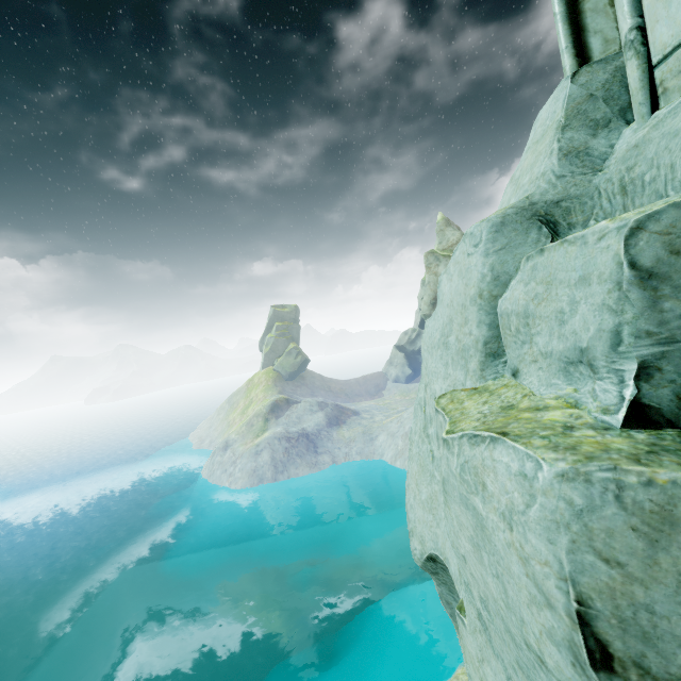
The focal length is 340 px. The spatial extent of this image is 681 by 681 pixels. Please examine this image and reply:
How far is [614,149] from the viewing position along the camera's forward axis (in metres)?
1.51

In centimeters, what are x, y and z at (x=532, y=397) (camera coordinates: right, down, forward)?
(67, 20, 119)

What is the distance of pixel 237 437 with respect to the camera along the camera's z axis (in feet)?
167

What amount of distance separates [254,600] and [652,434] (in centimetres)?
3896

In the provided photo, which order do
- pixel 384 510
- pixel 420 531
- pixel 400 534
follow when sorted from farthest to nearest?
1. pixel 384 510
2. pixel 400 534
3. pixel 420 531

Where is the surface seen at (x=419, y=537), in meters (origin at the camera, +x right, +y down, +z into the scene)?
(0.54, 1.34, 2.31)

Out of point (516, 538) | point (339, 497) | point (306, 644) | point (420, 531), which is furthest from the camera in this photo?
point (339, 497)

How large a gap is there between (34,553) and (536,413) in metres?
74.0

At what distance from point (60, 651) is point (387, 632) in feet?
102

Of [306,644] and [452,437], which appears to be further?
[306,644]

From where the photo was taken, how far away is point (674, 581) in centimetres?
63

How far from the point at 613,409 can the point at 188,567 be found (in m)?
42.9

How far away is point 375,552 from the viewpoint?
30359 mm

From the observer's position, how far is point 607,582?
68cm

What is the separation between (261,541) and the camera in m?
35.2

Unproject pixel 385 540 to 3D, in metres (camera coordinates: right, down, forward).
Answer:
(4.09, 18.06, 30.83)

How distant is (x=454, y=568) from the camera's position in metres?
1.80

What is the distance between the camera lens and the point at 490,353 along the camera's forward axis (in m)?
1.70

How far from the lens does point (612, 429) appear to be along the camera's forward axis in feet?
2.87

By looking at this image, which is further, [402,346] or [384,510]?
[402,346]

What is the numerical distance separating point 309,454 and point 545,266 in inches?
1835

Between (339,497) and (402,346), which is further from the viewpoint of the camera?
(402,346)

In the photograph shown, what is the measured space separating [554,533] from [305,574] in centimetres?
3557
